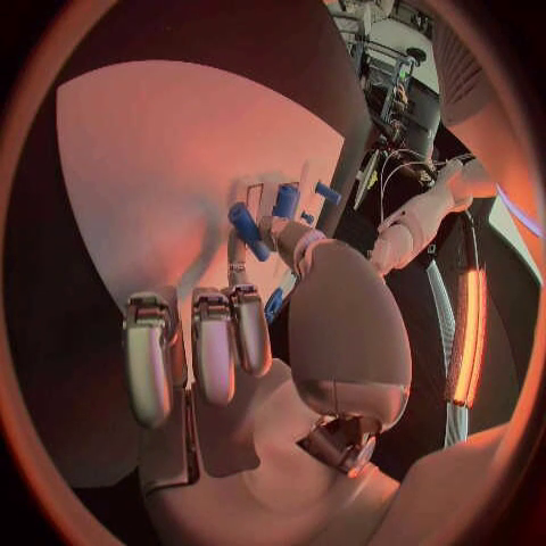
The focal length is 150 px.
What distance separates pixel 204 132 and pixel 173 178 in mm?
30

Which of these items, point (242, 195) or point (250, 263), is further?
point (250, 263)

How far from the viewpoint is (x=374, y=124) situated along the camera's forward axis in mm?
396

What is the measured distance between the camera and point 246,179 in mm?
122

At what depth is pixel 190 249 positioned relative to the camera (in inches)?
4.36

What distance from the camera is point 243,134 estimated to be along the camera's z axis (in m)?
0.10

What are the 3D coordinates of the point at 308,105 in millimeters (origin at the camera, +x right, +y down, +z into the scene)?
(45, -151, 129)

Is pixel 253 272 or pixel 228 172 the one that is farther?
pixel 253 272

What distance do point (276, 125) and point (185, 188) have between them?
0.09 m

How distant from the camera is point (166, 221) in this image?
0.08 m

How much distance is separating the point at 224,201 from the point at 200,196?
2.3 cm

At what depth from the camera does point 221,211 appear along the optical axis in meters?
0.12

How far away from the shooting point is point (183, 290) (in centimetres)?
12.3

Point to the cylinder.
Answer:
[245,228]

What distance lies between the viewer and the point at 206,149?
0.08 meters

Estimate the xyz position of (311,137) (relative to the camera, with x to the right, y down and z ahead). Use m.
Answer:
(0.054, -0.139, 0.162)

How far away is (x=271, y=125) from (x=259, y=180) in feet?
0.14

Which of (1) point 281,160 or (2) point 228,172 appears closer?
(2) point 228,172
